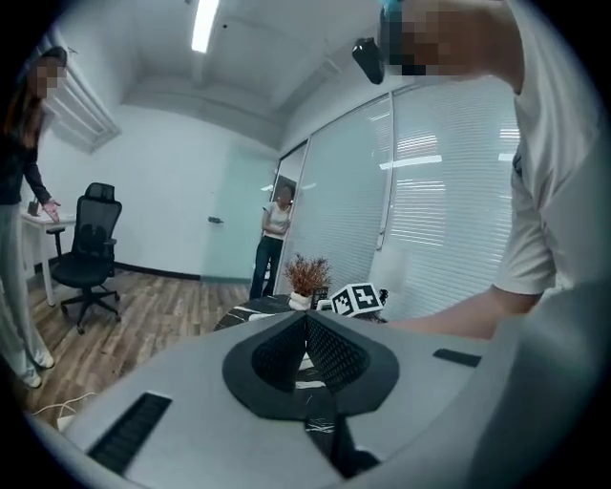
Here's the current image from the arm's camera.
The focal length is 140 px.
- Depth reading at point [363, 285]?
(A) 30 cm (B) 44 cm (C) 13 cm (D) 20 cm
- (A)
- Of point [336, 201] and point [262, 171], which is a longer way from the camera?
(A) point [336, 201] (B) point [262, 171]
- (B)
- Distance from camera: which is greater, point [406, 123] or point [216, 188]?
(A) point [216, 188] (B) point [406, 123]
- (A)
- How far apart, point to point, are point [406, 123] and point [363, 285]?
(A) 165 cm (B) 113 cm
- (B)
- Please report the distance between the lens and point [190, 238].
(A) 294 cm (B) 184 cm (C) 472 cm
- (B)
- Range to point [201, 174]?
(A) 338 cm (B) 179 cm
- (B)
